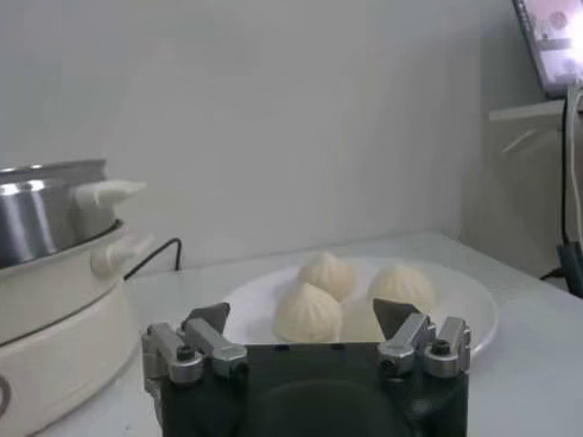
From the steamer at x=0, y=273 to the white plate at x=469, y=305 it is seventeen inches.
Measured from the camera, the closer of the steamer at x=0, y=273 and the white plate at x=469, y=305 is the steamer.
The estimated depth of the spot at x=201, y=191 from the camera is twenty-nine inches.
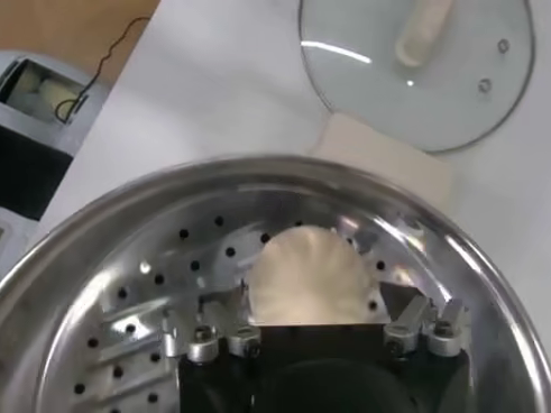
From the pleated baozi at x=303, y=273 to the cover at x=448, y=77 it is thirteen inches.
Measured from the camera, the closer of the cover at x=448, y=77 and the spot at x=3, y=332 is the spot at x=3, y=332.
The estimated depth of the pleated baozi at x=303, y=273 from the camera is nine inches.
